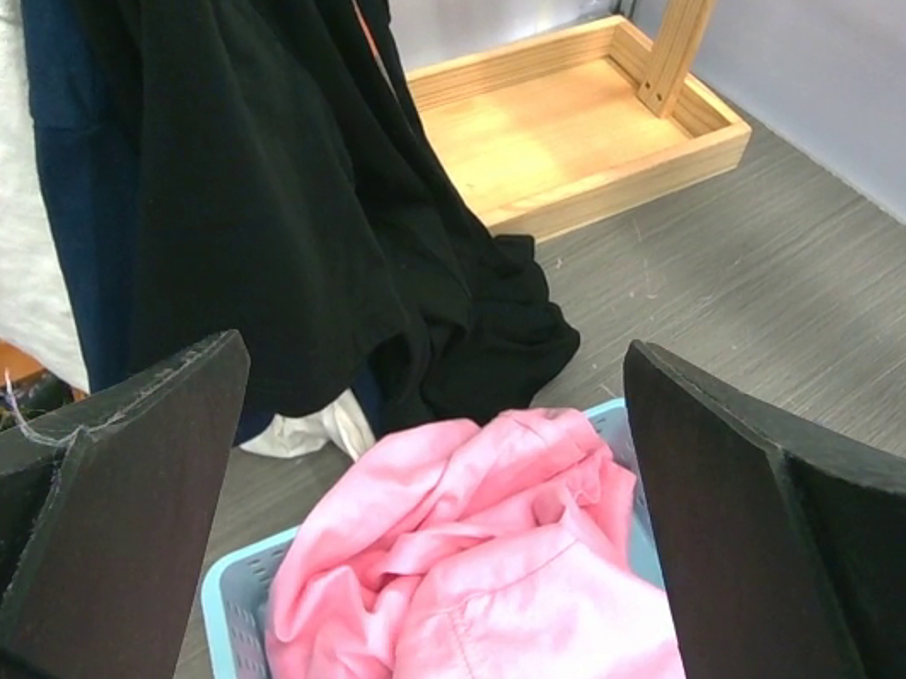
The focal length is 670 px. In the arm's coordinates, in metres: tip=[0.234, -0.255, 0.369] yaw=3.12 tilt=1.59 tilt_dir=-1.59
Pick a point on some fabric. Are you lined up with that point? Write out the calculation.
Fabric: pixel (464, 551)
Going straight down, the gripper lands at: (431, 626)
Gap right in the picture ≈ 0.018 m
Gap up in the picture ≈ 0.038 m
Picture right, in the arm's axes = (cos(yaw), sin(yaw)) = (cos(3.12), sin(3.12)) = (-1.000, 0.022)
Picture up, in the arm's axes = (-sin(yaw), cos(yaw)) = (-0.022, -1.000)
Move = gap right * picture right + gap up * picture up = 0.018 * (-1.000, 0.022) + 0.038 * (-0.022, -1.000) = (-0.019, -0.038) m
Goal = tip + move = (0.234, -0.255) + (-0.019, -0.038) = (0.215, -0.293) m
Distance to move = sqrt((-0.019)^2 + (-0.038)^2) = 0.042 m
Lined up (within 0.02 m)? 0.042 >= 0.02, so no
